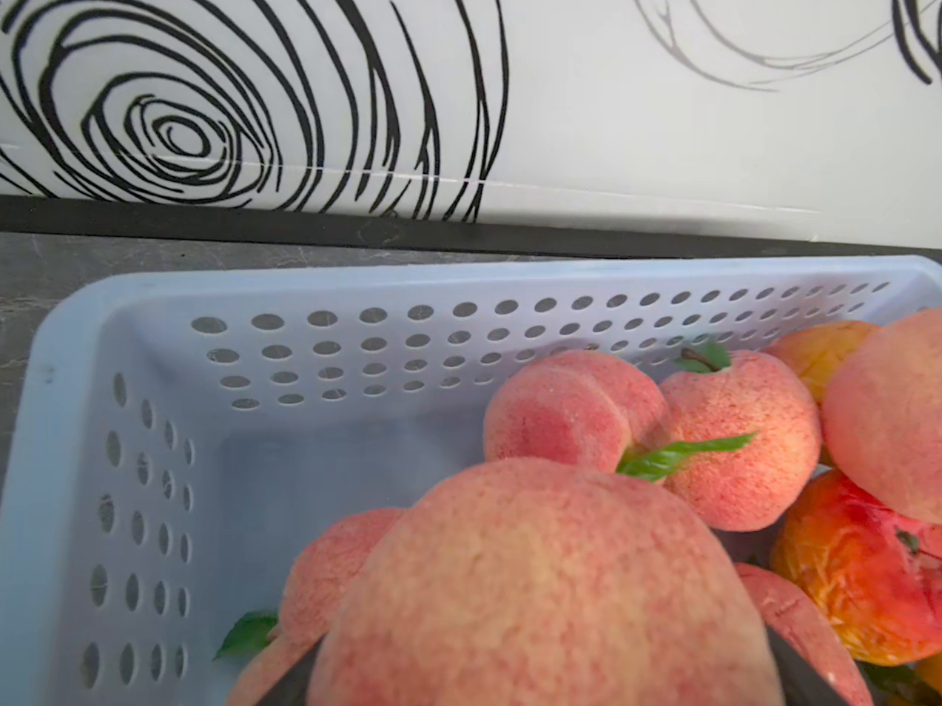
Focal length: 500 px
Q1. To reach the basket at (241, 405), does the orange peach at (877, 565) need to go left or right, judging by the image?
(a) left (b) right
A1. (a) left

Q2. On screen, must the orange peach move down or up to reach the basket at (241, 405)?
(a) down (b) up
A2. (b) up

